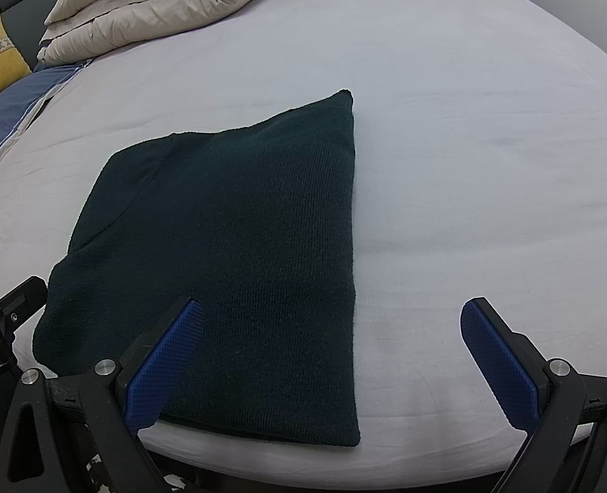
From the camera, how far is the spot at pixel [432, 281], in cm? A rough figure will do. approximately 21 centimeters
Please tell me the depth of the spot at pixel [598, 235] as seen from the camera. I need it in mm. approximately 189 millimeters
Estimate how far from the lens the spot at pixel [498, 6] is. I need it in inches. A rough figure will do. approximately 20 inches
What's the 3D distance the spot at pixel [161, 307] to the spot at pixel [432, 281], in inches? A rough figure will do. approximately 7 inches
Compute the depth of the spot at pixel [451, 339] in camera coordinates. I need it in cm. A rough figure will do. approximately 18 centimeters
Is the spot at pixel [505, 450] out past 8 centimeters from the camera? yes
